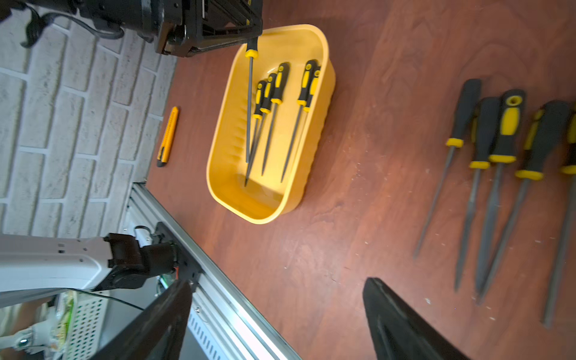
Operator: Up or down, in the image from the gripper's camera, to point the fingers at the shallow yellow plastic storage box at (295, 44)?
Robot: up
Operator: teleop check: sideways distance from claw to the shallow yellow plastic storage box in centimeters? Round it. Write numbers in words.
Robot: right two centimetres
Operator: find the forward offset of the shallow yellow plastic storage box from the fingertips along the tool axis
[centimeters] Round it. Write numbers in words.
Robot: twenty-seven centimetres
